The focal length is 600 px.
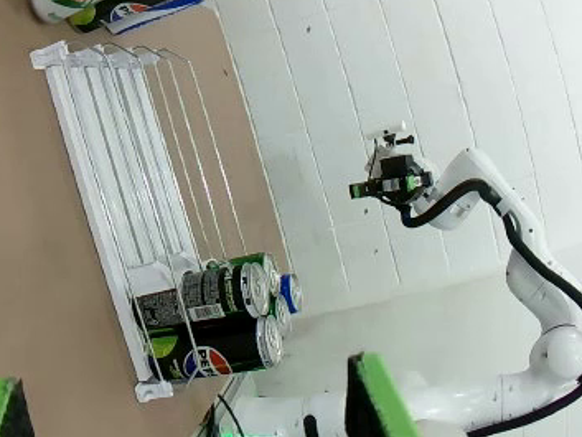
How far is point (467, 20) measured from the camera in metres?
1.21

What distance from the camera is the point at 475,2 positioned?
3.911ft

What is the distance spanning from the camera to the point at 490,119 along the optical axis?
126.3cm

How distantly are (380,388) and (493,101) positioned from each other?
1235 millimetres

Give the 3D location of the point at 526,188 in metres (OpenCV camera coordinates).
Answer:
(0.539, -0.063, 1.292)

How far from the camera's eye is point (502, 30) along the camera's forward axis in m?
1.20

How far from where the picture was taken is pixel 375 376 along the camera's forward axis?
0.13m

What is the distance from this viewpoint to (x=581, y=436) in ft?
4.42

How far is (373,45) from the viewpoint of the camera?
126.7 cm

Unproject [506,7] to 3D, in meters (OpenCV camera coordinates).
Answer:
(0.477, -0.444, 1.181)

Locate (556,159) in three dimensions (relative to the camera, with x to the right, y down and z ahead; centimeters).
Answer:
(60.5, -12.7, 126.3)

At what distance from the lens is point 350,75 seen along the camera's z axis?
1.30 meters

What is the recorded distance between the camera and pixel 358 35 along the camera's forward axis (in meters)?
1.27
